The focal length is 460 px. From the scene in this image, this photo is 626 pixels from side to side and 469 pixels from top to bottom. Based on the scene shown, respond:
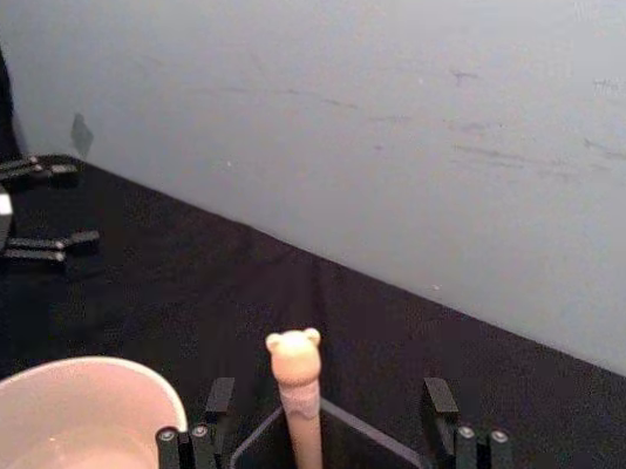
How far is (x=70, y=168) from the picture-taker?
1.234 feet

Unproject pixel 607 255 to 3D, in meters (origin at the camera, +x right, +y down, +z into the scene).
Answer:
(0.238, 0.017, 0.371)

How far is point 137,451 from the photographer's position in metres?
0.29

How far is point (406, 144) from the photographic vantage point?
438 millimetres

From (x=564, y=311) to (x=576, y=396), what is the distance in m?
0.08

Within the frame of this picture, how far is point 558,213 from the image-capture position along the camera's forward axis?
38.2 centimetres

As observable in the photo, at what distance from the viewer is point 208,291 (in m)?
0.47

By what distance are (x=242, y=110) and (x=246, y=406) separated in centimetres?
33.8

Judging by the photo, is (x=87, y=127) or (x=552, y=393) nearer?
(x=552, y=393)

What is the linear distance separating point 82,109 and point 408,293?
58.9cm

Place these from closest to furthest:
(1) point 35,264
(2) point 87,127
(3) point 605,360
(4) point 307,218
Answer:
(1) point 35,264 < (3) point 605,360 < (4) point 307,218 < (2) point 87,127

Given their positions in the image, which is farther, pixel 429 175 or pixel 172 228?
pixel 172 228

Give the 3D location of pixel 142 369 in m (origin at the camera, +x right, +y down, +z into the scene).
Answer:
(-0.104, 0.082, 0.276)

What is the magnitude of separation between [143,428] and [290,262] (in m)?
0.27

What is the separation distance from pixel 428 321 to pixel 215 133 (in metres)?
0.34

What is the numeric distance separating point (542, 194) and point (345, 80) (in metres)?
0.21

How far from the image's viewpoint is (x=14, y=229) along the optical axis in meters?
0.32

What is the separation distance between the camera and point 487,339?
1.383ft

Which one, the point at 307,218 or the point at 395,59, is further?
the point at 307,218

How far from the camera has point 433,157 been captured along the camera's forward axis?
427 mm

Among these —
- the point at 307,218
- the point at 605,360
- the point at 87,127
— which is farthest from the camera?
the point at 87,127

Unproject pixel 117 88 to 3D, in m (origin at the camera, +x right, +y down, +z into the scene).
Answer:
(-0.279, -0.209, 0.659)

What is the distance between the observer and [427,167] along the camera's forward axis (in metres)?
0.43
